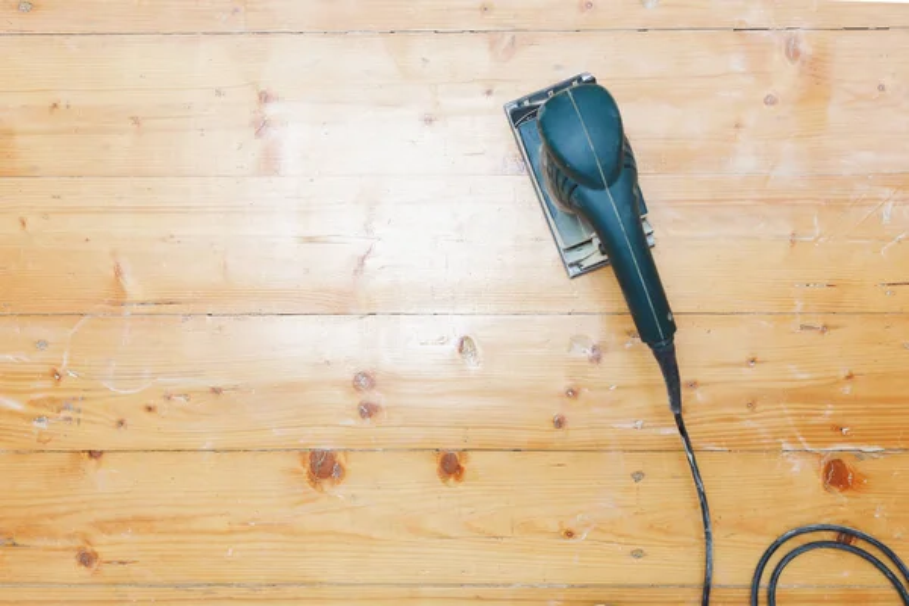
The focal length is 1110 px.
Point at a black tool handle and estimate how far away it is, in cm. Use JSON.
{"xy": [605, 197], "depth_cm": 111.0}
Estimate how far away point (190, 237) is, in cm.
124.1
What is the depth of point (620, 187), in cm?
111.3
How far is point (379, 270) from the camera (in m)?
1.230
